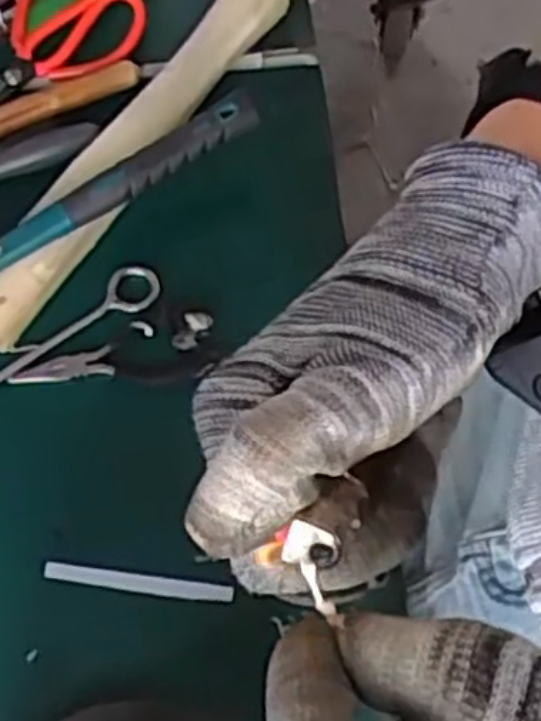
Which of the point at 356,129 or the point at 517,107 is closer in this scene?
the point at 517,107

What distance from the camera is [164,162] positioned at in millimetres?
596

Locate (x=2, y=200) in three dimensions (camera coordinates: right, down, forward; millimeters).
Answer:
(-184, -110, 643)

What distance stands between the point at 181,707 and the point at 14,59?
0.45m

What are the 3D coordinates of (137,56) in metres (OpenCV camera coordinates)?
(-0.097, -0.223, 0.685)

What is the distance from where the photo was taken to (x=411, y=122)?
164.3 cm

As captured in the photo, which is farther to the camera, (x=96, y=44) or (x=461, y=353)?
(x=96, y=44)

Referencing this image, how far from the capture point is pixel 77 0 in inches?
27.11

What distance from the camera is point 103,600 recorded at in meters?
0.55

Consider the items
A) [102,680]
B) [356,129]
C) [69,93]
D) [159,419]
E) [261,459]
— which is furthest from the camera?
[356,129]

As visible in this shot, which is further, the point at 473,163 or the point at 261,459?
the point at 473,163

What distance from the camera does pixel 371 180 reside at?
153.9 centimetres

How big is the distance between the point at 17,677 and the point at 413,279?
38.8 centimetres

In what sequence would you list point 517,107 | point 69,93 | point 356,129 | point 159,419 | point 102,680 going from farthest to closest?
point 356,129 → point 69,93 → point 159,419 → point 102,680 → point 517,107

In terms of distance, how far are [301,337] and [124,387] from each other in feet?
1.23

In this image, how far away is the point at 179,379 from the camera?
23.52 inches

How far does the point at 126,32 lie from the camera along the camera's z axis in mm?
690

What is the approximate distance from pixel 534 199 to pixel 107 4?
20.35 inches

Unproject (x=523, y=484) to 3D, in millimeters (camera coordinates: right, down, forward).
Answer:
(109, 53, 425)

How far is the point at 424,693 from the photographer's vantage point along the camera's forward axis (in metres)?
0.19

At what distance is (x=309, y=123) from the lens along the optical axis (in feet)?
2.27

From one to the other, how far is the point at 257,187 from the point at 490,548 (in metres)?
0.34

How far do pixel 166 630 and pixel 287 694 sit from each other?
37.2 cm
